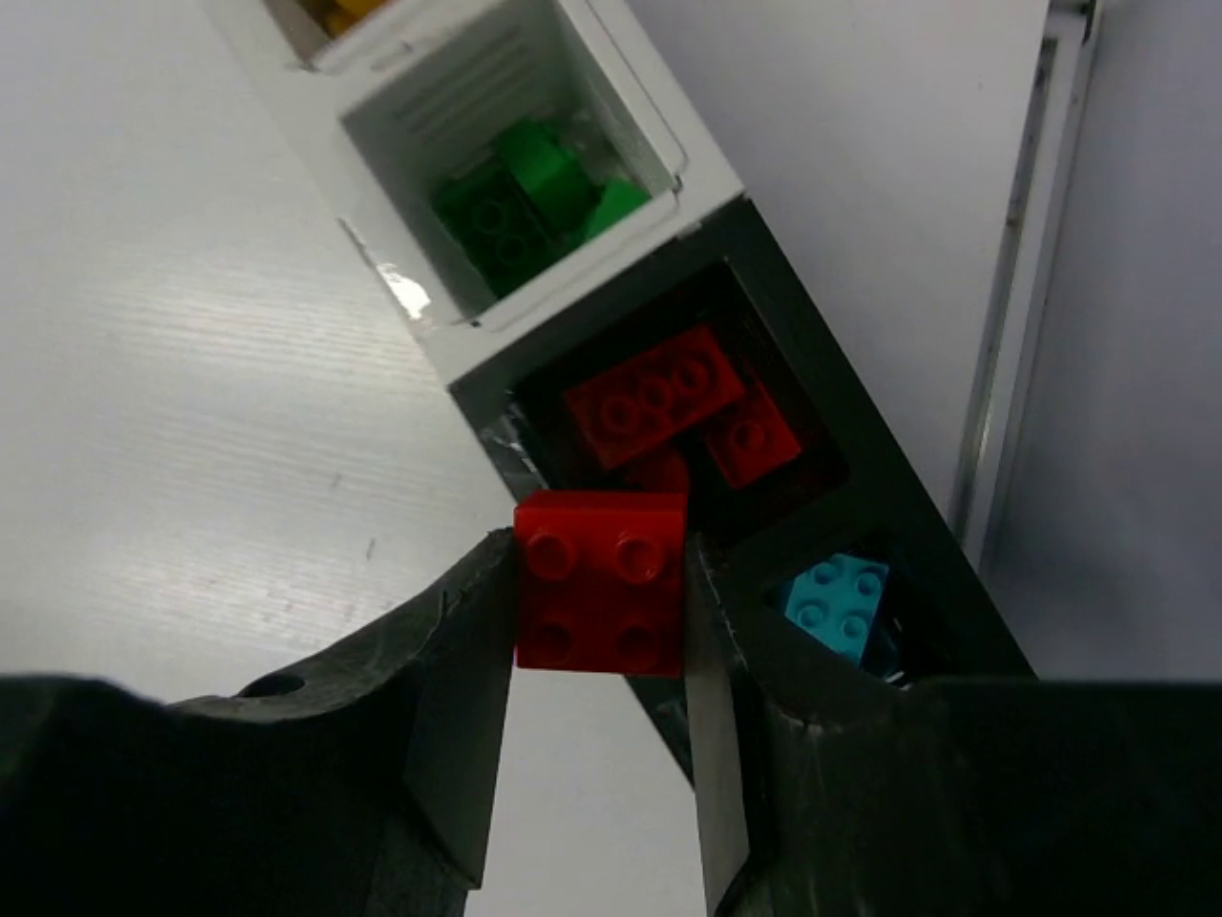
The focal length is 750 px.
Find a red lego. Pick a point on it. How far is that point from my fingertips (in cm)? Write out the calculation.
Where the fingertips would meet: at (599, 548), depth ~ 14.9 cm
Red lego: at (634, 405), depth ~ 27.3 cm
Forward = object depth - fingertip depth = 27.3 - 14.9 = 12.4 cm
Right of the fingertips ~ 0.8 cm
Down from the fingertips ~ -3.6 cm
Total distance = sqrt(forward**2 + right**2 + down**2) = sqrt(12.4**2 + 0.8**2 + (-3.6)**2) = 12.9 cm
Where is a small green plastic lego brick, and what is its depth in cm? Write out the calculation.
Location: (545, 170)
Opposite edges: (513, 125), (582, 219)
Span in the image = sqrt((582 - 513)**2 + (219 - 125)**2) = 117 px
Real span ~ 4.4 cm
Depth = focal length * real span / span in the image = 750 * 4.4 / 117 = 28.2 cm
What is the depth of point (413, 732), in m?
0.076
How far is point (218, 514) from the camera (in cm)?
36.9
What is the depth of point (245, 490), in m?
0.367
